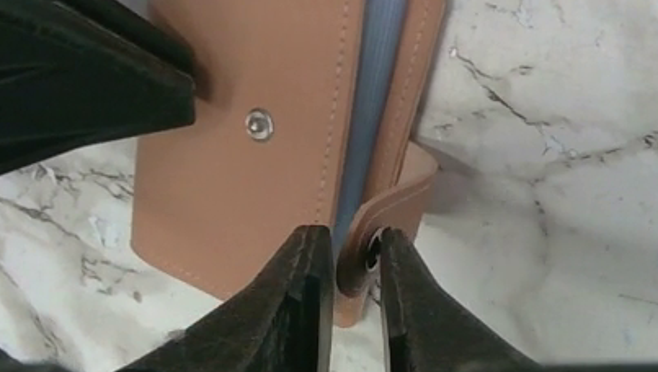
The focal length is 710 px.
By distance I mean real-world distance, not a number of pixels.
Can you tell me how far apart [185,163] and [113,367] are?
0.394 feet

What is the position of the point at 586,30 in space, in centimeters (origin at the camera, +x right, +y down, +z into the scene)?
(5.8, -3.5, 15.5)

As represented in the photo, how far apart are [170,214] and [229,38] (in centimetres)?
5.7

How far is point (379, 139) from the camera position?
180 millimetres

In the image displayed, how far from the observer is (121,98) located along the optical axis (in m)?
0.170

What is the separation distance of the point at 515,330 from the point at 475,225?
0.031 metres

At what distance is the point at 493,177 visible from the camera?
0.582 ft

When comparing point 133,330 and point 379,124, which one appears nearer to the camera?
point 379,124

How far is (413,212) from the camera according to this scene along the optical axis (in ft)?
0.585

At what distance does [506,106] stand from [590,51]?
2.4 cm

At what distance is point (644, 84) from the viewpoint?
0.499ft

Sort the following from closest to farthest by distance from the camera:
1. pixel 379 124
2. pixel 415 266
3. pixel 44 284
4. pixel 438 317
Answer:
1. pixel 438 317
2. pixel 415 266
3. pixel 379 124
4. pixel 44 284

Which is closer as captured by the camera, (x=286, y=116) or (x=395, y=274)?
(x=395, y=274)

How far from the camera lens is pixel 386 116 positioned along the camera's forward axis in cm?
17.8

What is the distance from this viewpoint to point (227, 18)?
18.0 centimetres

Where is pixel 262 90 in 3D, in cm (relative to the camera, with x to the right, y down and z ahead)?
(-1.7, -2.4, 18.1)

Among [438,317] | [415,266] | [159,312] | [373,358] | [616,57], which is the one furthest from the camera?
[159,312]

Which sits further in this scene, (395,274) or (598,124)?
(598,124)

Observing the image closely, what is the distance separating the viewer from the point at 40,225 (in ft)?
0.910

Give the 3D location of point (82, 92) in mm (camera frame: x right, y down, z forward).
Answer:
(-56, -22, 165)

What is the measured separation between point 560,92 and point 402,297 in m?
0.084

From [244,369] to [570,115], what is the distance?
0.374ft

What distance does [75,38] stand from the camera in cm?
15.5
